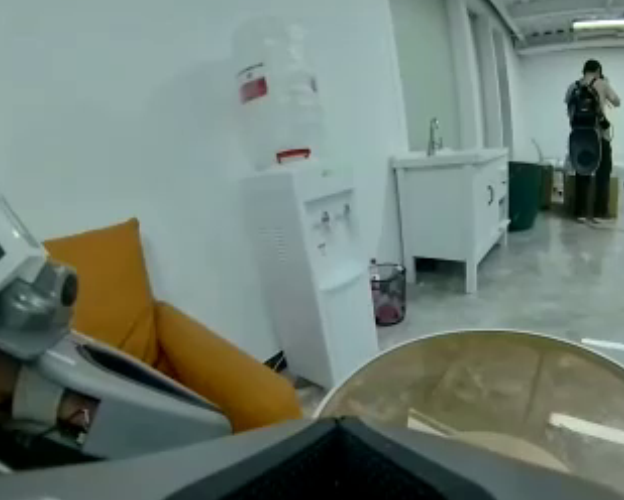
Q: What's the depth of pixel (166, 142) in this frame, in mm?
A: Close to 877mm.
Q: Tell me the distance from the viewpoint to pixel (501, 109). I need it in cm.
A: Pixel (501, 109) sits about 369.8cm away.
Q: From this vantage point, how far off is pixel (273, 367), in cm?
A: Depth: 121.3cm.
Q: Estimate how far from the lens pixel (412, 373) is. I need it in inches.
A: Roughly 22.8in from the viewpoint.
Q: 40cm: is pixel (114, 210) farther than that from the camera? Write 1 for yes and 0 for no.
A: 1
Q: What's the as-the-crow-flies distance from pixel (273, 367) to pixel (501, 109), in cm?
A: Close to 455.6cm.
